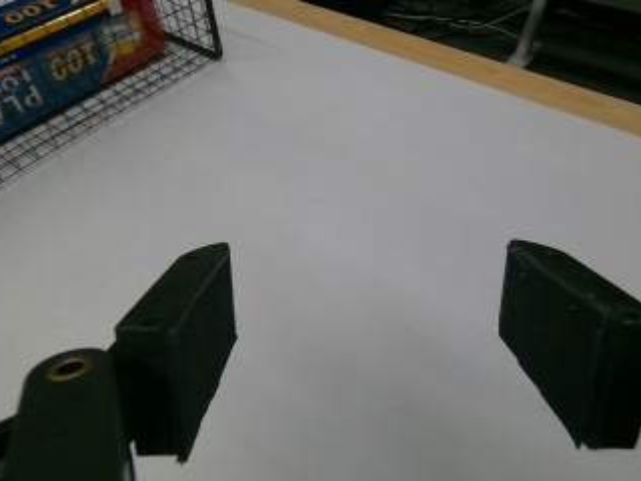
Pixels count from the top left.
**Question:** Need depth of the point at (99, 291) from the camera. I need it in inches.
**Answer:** The point at (99, 291) sits about 9.0 inches away.

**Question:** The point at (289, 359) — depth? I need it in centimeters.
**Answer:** The depth is 20.5 centimeters.

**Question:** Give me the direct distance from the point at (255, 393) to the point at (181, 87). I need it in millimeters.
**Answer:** I'd say 252 millimeters.

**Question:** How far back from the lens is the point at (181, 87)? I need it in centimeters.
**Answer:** It's 34.3 centimeters away.

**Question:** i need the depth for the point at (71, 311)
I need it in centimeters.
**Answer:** The camera is 22.2 centimeters from the point at (71, 311).

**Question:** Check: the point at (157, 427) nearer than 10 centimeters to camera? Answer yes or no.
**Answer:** yes

